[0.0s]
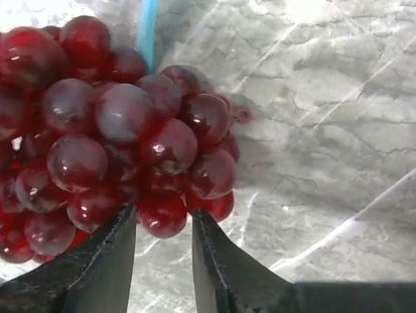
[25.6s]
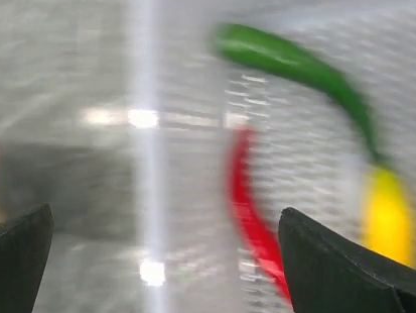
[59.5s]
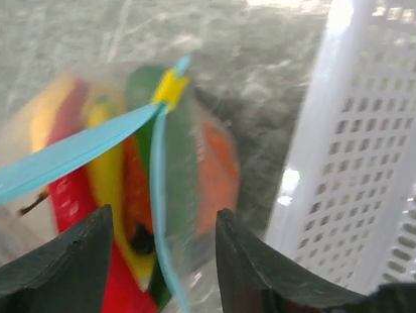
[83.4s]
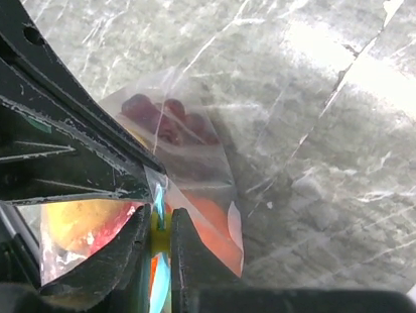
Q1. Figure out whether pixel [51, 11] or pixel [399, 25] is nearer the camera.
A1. Closer: pixel [399, 25]

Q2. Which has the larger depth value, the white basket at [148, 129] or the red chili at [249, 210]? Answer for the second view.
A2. That's the red chili.

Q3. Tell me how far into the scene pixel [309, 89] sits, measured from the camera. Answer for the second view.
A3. About 33 centimetres.

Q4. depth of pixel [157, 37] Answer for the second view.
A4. Roughly 26 centimetres from the viewpoint.

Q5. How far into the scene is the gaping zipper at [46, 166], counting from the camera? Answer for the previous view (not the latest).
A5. Estimated at 15 centimetres.

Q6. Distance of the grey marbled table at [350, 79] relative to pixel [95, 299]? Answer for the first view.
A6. Best guess: 13 centimetres.

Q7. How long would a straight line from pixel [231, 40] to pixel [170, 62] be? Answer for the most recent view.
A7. About 7 centimetres.

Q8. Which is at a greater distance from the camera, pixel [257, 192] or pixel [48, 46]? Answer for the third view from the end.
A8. pixel [48, 46]

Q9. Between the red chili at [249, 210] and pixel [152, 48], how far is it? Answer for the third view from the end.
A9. Around 14 centimetres.

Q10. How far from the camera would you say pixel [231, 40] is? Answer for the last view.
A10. Close to 34 centimetres.

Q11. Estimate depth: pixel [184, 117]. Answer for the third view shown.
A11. Looks like 18 centimetres.

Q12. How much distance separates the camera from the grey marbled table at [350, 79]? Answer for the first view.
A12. 16 centimetres.

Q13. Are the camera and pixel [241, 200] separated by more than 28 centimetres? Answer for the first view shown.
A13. No

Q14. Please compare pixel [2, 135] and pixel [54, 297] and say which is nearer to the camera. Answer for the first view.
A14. The closer one is pixel [54, 297].

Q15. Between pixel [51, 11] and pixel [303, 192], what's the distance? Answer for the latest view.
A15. They're about 41 centimetres apart.

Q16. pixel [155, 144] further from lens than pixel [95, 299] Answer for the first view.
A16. Yes

